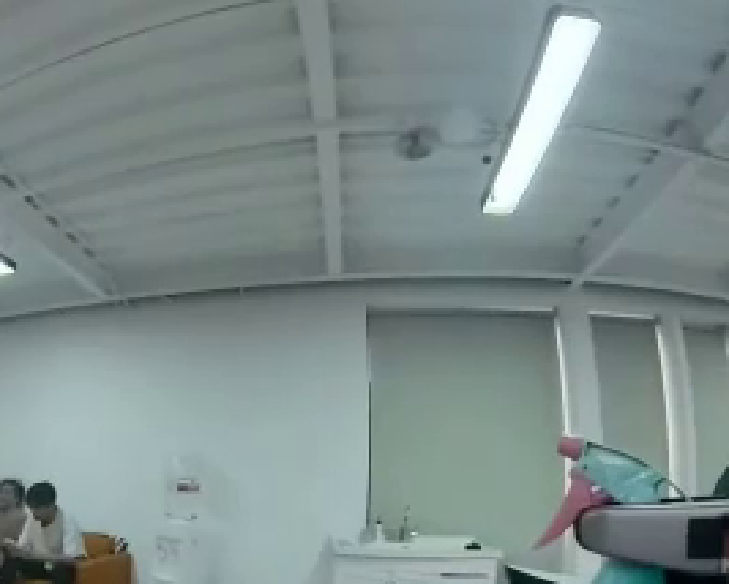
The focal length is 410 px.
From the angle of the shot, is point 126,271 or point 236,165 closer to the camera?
point 236,165

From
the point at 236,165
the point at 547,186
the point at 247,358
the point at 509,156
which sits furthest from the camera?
the point at 247,358

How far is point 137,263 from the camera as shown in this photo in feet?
9.830

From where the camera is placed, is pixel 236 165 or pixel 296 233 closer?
pixel 236 165

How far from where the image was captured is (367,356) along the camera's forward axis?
311.7 centimetres

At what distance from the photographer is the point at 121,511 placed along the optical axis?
7.791 feet

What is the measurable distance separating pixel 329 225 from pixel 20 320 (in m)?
2.950

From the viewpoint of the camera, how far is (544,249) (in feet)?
10.831

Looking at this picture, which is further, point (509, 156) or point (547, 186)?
point (547, 186)

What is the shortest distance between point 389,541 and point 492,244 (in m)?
2.210

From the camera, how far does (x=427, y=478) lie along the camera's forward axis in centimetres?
285.1

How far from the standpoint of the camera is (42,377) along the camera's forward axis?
2.746 m

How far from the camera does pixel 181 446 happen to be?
2658mm

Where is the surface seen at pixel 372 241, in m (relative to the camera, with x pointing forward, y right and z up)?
(3.130, 0.061, 0.354)

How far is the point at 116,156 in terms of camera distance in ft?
6.573

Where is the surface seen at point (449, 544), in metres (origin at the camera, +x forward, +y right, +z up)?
(2.440, 0.647, -1.541)

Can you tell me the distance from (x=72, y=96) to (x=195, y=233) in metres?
1.287

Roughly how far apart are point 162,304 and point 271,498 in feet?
5.908

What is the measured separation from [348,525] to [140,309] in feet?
7.780

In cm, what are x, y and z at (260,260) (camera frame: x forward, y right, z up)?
(313.2, -75.2, 25.4)

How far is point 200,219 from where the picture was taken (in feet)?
8.676

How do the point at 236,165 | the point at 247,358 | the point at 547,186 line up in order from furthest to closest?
1. the point at 247,358
2. the point at 547,186
3. the point at 236,165

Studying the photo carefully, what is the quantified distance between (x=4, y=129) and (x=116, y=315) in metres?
1.849
